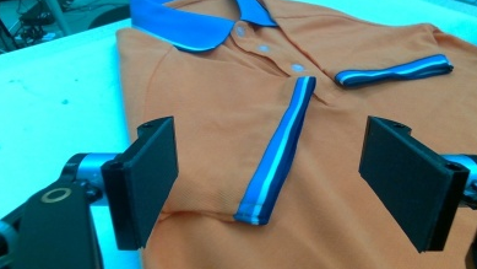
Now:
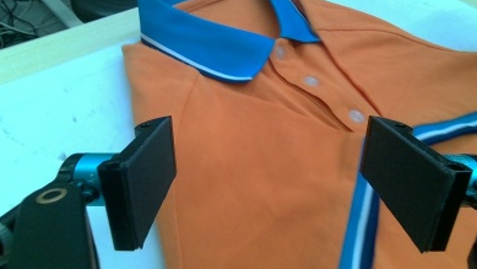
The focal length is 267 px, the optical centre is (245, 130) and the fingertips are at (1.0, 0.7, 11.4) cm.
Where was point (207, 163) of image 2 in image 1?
[173, 99]
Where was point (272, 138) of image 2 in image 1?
[227, 84]
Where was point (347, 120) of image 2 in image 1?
[289, 70]
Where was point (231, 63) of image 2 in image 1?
[198, 39]
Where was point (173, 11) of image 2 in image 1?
[156, 6]
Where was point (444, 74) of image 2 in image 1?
[381, 41]
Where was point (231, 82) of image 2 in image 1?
[198, 52]
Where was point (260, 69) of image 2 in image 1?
[223, 42]
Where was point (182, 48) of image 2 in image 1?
[161, 32]
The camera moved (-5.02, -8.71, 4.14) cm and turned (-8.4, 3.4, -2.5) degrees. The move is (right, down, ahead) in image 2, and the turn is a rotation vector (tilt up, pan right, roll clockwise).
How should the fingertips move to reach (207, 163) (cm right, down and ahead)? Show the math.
Match in image 1: (173, 99)
Lens distortion: small
Without the rotation = (173, 99) rotated by (8.4, -3.4, 2.5) degrees = (156, 54)
Shift in y = 54 − 163 = -109 px
Pixels from centre = 54 − 130 = -76 px
Depth = (focal length × move down − pixels from centre × move ahead) / shift = (267 × (-8.71) − (-76) × 4.14) / (-109) = (-2325.57 − (-314.64)) / (-109) = -2010.93 / (-109) = 18.4 cm
Right of the camera = (x − centre x) × depth / focal length = (207 − 245) × 18.4 / 267 = -2.6 cm
Down from the camera = (y − centre y) × depth / focal length = (163 − 130) × 18.4 / 267 = 2.3 cm
Offset = (right, down, depth) − fingertips = (-2.6, 2.3, 18.4) − (1.0, 0.7, 11.4) = (-3.6, 1.6, 7.0) cm
Between the fingers? no
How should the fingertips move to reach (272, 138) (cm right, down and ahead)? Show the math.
Match in image 1: (227, 84)
Lens distortion: small
Without the rotation = (227, 84) rotated by (8.4, -3.4, 2.5) degrees = (213, 41)
Shift in y = 41 − 138 = -97 px
Pixels from centre = 41 − 130 = -89 px
Depth = (focal length × move down − pixels from centre × move ahead) / shift = (267 × (-8.71) − (-89) × 4.14) / (-97) = (-2325.57 − (-368.46)) / (-97) = -1957.11 / (-97) = 20.2 cm
Right of the camera = (x − centre x) × depth / focal length = (272 − 245) × 20.2 / 267 = 2.0 cm
Down from the camera = (y − centre y) × depth / focal length = (138 − 130) × 20.2 / 267 = 0.6 cm
Offset = (right, down, depth) − fingertips = (2.0, 0.6, 20.2) − (1.0, 0.7, 11.4) = (1.0, -0.1, 8.8) cm
Between the fingers? no
